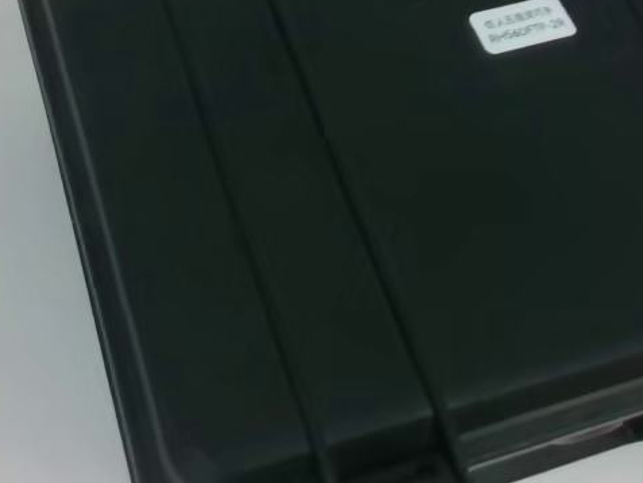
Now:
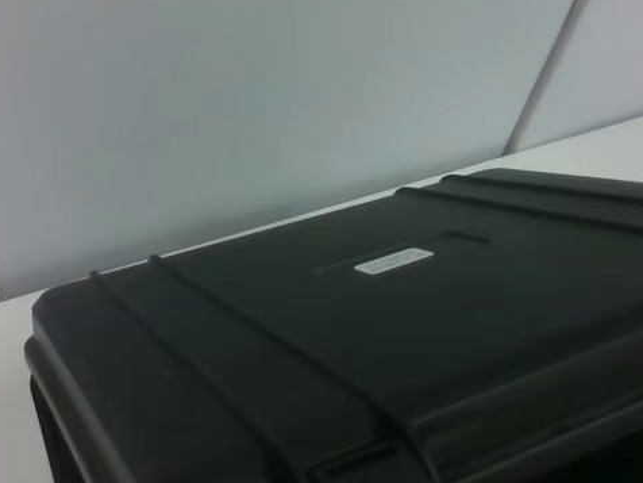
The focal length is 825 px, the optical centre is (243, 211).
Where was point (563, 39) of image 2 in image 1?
out of view
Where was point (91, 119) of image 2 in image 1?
out of view
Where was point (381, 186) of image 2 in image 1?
out of view
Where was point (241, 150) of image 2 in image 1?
out of view
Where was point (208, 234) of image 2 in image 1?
out of view
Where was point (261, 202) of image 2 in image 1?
out of view
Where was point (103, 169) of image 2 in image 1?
out of view
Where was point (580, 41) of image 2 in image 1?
out of view
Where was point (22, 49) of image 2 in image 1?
out of view
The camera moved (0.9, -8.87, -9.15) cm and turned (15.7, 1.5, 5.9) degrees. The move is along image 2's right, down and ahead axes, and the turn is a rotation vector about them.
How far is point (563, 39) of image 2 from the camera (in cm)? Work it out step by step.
In image 1: out of view, so can't triangulate
Depth ≈ 56.8 cm
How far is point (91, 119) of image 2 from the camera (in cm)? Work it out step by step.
In image 1: out of view, so can't triangulate
Depth ≈ 45.2 cm
